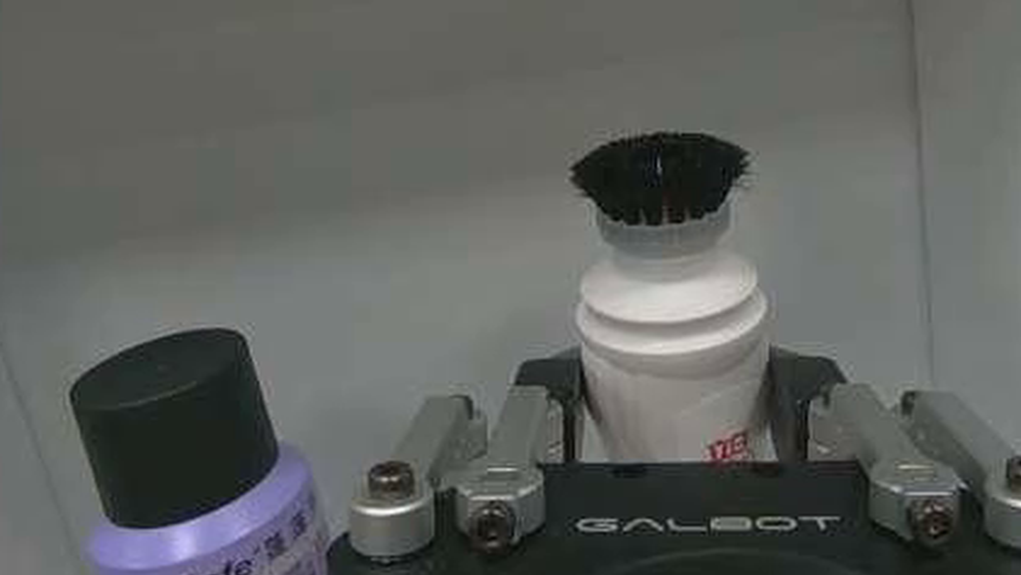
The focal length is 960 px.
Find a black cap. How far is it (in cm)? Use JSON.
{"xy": [173, 413], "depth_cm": 18.5}
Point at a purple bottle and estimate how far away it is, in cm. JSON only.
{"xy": [212, 537], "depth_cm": 18.8}
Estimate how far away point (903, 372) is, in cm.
31.0
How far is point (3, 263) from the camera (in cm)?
25.6
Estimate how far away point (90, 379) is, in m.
0.195
